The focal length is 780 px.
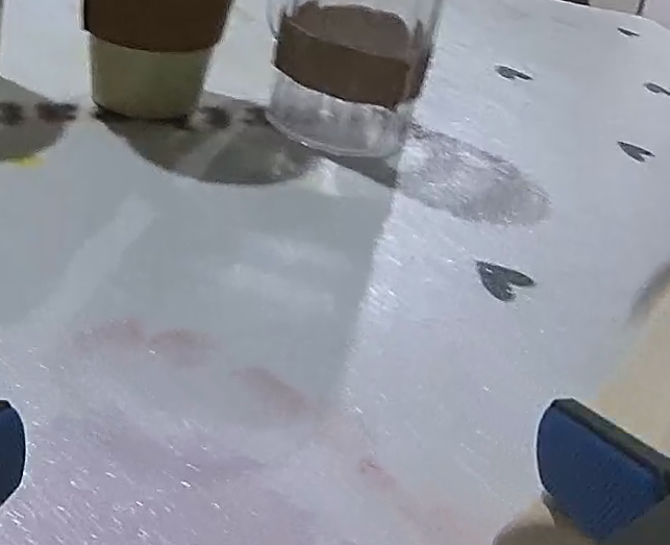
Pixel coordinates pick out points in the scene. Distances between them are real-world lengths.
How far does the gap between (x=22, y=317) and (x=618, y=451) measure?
180 mm

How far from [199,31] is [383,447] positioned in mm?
212

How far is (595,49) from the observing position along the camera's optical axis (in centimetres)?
65.8

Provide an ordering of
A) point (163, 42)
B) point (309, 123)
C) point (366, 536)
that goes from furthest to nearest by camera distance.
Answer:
1. point (309, 123)
2. point (163, 42)
3. point (366, 536)

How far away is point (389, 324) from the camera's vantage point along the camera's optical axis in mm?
265

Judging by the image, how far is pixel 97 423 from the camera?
0.200 metres

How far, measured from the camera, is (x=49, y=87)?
1.188ft

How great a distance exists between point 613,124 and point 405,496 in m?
0.370

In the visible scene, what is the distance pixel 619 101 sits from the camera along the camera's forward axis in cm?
54.3

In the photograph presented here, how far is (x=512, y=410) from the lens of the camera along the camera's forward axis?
24.1 centimetres

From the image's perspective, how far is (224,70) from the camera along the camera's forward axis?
0.424m

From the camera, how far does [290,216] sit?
0.310 metres

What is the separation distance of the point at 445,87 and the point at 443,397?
0.285 meters

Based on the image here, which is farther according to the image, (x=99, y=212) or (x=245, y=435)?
(x=99, y=212)

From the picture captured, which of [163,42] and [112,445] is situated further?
[163,42]

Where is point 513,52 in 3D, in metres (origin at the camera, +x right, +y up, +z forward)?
(0.141, 0.170, 0.579)

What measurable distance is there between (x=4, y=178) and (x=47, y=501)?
0.517ft

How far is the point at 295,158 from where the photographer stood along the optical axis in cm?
35.1

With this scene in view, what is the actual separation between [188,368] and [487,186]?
19.8cm

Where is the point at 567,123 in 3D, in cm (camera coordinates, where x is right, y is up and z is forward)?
(14.9, 9.3, 47.4)

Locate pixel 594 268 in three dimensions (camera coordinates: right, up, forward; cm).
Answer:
(11.4, 0.1, 32.7)

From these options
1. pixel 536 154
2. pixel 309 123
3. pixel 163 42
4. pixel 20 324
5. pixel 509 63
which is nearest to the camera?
pixel 20 324

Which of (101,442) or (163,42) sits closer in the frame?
(101,442)
